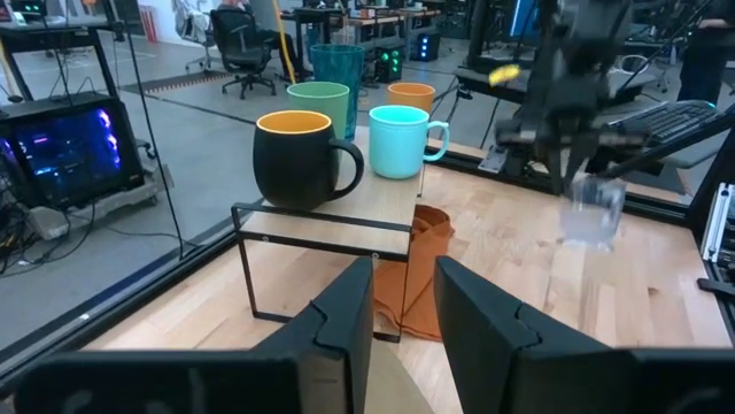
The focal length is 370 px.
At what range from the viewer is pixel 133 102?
11.857 feet

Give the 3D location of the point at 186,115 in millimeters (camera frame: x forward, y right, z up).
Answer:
(3833, -1903, 980)

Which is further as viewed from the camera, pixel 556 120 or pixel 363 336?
pixel 556 120

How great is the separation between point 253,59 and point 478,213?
405.3 centimetres

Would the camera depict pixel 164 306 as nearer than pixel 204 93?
Yes

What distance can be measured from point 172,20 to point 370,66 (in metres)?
2.636

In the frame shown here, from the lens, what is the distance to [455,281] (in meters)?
0.086

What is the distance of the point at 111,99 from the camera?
2141 millimetres

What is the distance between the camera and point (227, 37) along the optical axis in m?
4.030

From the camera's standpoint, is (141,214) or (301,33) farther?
(301,33)

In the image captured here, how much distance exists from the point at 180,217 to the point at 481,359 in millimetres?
2439

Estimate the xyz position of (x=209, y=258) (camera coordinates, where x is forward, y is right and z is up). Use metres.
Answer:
(0.604, -0.261, -0.078)

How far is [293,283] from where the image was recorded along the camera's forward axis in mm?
568

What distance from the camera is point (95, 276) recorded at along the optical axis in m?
1.760

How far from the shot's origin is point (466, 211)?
777 millimetres

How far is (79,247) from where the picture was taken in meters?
1.939

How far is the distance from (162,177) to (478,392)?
2.508 meters
